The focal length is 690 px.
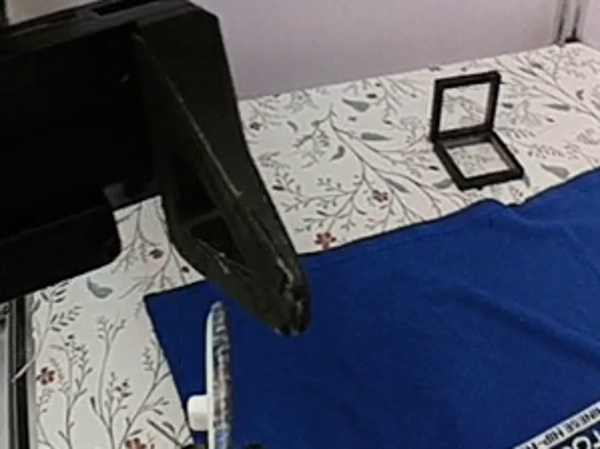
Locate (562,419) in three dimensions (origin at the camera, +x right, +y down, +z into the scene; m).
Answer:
(0.183, 0.139, 0.445)

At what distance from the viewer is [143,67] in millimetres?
155

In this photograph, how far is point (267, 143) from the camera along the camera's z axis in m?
0.683

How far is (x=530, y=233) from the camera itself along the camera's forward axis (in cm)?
57.6

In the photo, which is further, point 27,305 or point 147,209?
point 147,209

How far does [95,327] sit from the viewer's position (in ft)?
1.660

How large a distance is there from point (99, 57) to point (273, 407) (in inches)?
13.65

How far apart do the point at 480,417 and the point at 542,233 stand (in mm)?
196

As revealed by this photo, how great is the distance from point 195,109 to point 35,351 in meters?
0.408

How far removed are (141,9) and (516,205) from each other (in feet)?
1.655

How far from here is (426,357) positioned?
48.8 centimetres

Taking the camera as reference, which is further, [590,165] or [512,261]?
[590,165]

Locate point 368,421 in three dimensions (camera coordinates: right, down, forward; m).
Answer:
(0.047, 0.133, 0.450)

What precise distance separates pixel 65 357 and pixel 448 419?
27.7 centimetres

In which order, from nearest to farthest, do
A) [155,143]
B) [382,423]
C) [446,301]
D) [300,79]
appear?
1. [155,143]
2. [382,423]
3. [446,301]
4. [300,79]

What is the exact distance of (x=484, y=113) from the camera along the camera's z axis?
0.673m

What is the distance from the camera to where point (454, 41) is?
2.792ft

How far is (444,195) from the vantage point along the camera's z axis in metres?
0.622

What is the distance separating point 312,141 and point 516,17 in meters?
0.381

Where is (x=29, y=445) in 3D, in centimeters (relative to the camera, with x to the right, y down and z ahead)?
(-17.9, 15.7, 42.9)

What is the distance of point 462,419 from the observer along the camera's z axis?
449mm

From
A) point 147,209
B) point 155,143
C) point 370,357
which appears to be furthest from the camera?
point 147,209

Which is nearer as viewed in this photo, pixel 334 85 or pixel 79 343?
pixel 79 343
